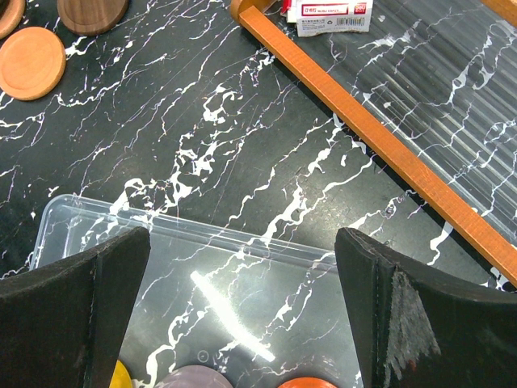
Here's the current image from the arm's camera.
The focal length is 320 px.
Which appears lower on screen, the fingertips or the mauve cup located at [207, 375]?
the mauve cup located at [207, 375]
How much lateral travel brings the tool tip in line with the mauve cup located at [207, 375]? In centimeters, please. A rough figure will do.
left by 4
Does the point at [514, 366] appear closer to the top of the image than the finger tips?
no
